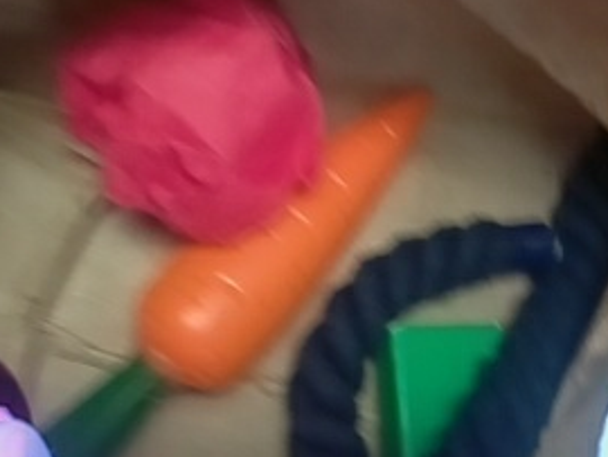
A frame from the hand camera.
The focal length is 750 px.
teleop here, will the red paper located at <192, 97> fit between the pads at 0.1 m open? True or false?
True.
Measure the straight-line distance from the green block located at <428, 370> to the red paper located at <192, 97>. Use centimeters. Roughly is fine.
Just about 8 cm.
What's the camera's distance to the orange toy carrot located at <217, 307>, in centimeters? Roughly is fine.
Estimated at 16 cm.
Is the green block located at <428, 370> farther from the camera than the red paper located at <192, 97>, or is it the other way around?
The green block, it's more distant.
